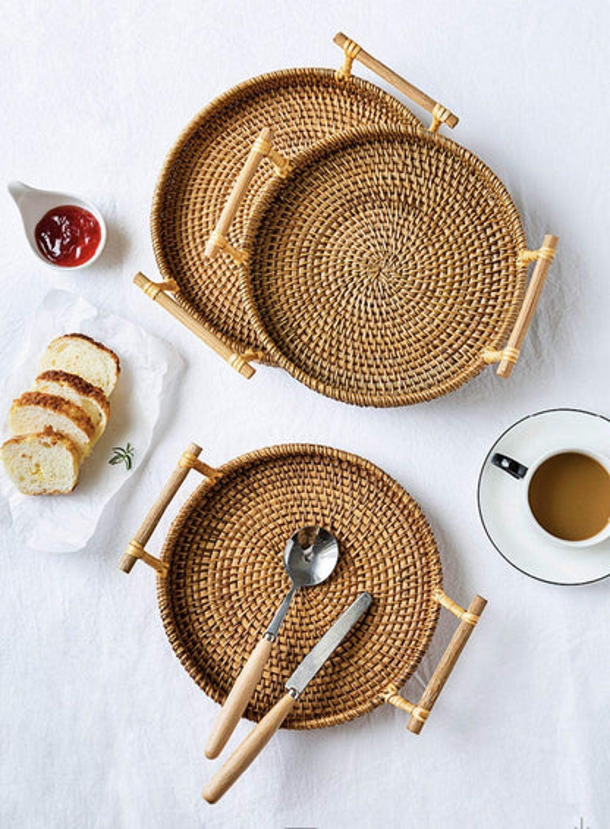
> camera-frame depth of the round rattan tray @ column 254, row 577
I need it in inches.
Depth: 44.7in.
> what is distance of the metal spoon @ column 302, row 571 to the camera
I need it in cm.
Estimated at 112.0cm.
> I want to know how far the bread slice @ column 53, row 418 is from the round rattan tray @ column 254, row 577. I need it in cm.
Somewhere around 21.1cm.
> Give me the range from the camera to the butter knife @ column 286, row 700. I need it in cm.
Roughly 107.2cm.
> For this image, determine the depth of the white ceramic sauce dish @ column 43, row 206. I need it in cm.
About 116.7cm from the camera.
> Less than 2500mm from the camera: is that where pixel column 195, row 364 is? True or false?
true
